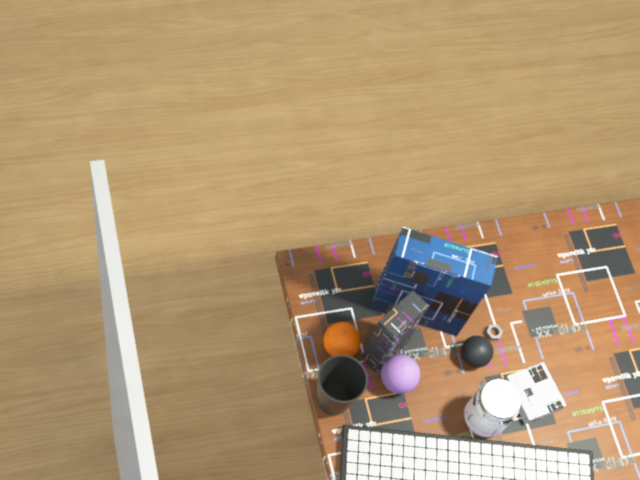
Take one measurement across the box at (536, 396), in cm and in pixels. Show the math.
Actual size: about 8.7 cm
Opposite edges: (525, 369), (545, 416)
Size in the image = sqrt((545 - 525)^2 + (416 - 369)^2) = 51 px
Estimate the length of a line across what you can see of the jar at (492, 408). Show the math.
Actual size: about 7.3 cm
Opposite edges: (476, 392), (508, 424)
Size in the image = sqrt((508 - 476)^2 + (424 - 392)^2) = 45 px
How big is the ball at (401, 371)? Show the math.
Actual size: about 6.4 cm
Opposite edges: (392, 391), (409, 357)
Size in the image = sqrt((409 - 392)^2 + (391 - 357)^2) = 38 px
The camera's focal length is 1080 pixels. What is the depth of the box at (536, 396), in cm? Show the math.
Depth = focal length * actual size / size in the image = 1080 * 8.7 / 51 = 184.2 cm
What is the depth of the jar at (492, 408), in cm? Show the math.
Depth = focal length * actual size / size in the image = 1080 * 7.3 / 45 = 175.2 cm
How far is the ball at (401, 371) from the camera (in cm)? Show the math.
Depth = focal length * actual size / size in the image = 1080 * 6.4 / 38 = 181.9 cm
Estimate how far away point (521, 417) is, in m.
1.873
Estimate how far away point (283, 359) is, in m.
2.863
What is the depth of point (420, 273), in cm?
176.4
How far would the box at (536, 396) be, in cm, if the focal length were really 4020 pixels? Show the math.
Depth = focal length * actual size / size in the image = 4020 * 8.7 / 51 = 685.8 cm
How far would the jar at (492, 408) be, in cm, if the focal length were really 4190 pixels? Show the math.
Depth = focal length * actual size / size in the image = 4190 * 7.3 / 45 = 679.7 cm
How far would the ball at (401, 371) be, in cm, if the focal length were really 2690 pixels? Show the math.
Depth = focal length * actual size / size in the image = 2690 * 6.4 / 38 = 453.1 cm
